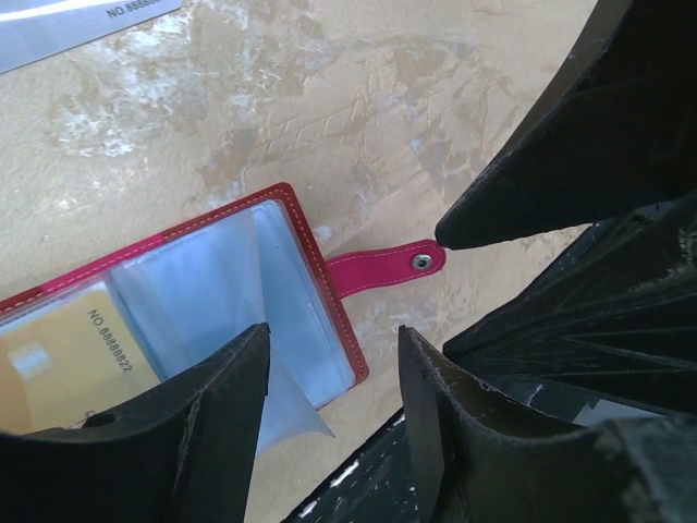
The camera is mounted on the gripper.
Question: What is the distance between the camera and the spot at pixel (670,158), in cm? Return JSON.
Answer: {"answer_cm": 12.7}

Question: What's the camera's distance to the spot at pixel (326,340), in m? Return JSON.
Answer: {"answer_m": 0.192}

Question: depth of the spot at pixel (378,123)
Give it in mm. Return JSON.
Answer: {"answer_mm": 219}

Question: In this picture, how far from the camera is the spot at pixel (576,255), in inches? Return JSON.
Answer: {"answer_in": 12.7}

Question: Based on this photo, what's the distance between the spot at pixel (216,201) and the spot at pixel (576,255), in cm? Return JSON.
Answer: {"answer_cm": 27.1}

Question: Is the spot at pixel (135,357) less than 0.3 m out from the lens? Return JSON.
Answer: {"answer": true}

